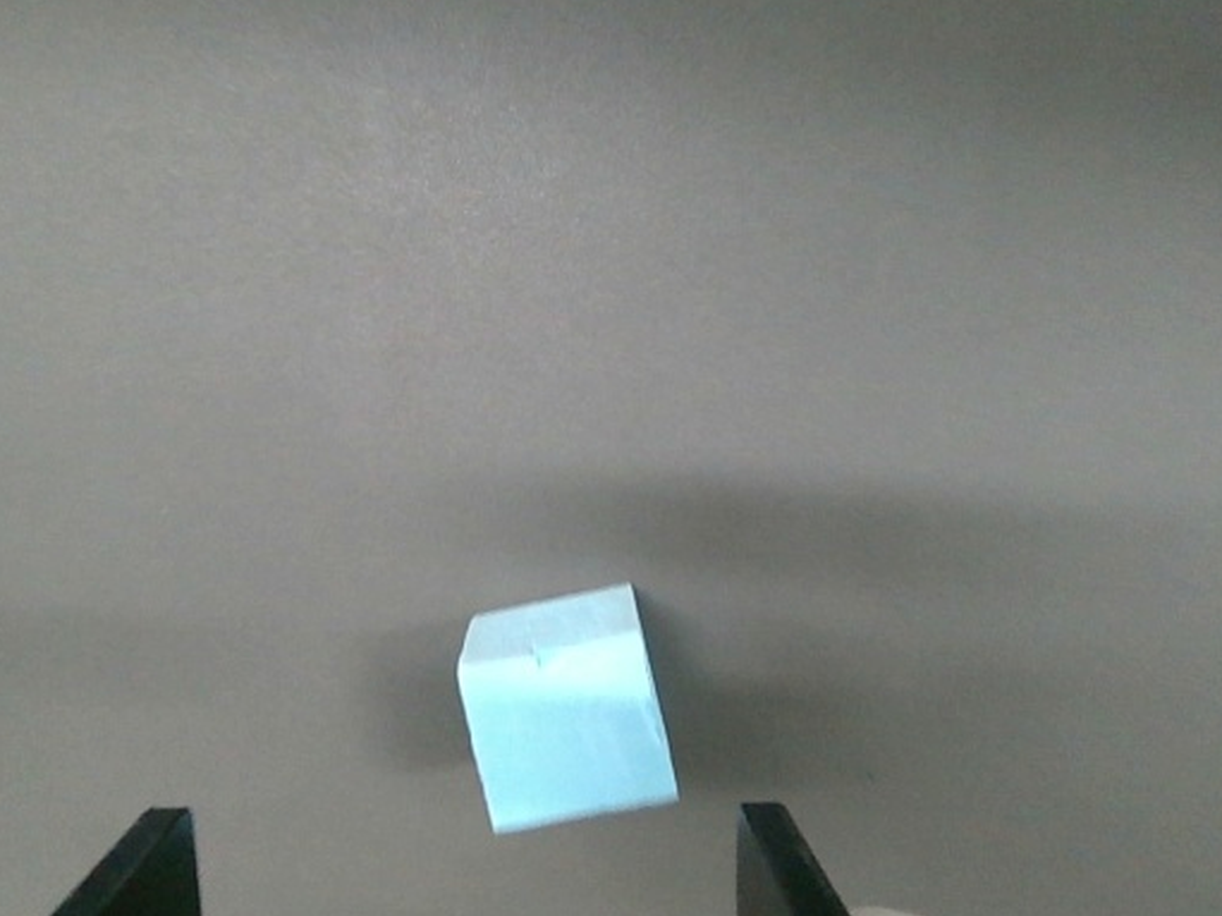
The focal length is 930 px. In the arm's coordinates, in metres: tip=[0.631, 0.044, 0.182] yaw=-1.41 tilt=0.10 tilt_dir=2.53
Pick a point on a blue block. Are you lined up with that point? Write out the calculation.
Blue block: at (555, 682)
Spot straight below the gripper: (526, 642)
Offset right in the picture ~ 0.010 m
Offset up in the picture ~ -0.010 m
Picture right, in the arm's axes = (cos(yaw), sin(yaw)) = (cos(-1.41), sin(-1.41)) = (0.160, -0.987)
Picture up, in the arm's axes = (-sin(yaw), cos(yaw)) = (0.987, 0.160)
Move = offset right * picture right + offset up * picture up = 0.010 * (0.160, -0.987) + (-0.010) * (0.987, 0.160) = (-0.008, -0.011) m
Goal = tip + move = (0.631, 0.044) + (-0.008, -0.011) = (0.623, 0.033) m
Distance to move = sqrt((-0.008)**2 + (-0.011)**2) = 0.014 m
Lined up (within 0.02 m)? 0.014 < 0.02, so yes
